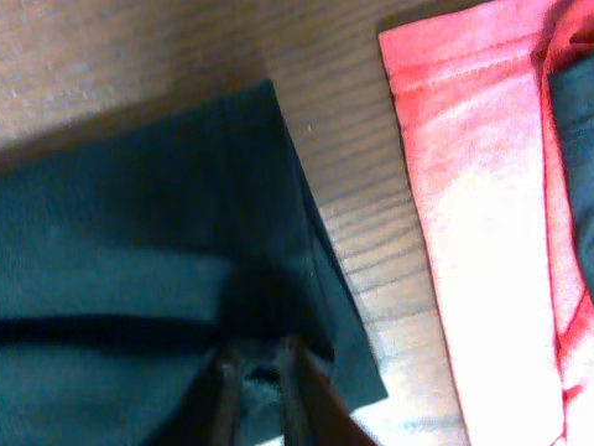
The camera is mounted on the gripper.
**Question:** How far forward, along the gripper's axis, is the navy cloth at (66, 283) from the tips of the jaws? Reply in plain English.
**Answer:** Something like 41mm.

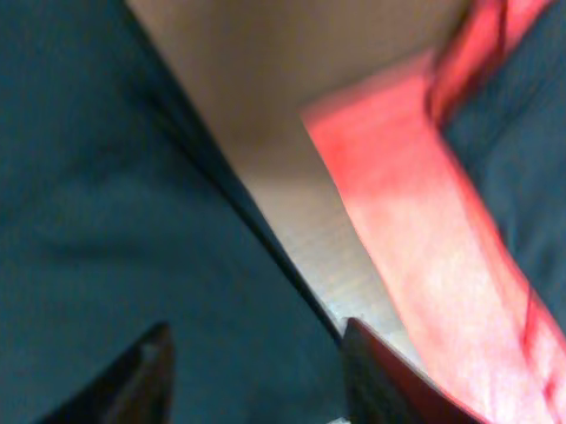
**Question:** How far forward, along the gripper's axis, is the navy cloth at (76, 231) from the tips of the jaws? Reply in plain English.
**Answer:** Something like 77mm.

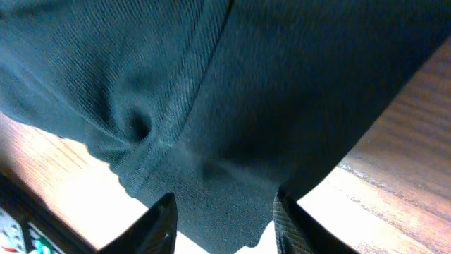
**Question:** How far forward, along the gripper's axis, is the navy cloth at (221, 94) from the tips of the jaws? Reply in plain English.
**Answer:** Something like 36mm.

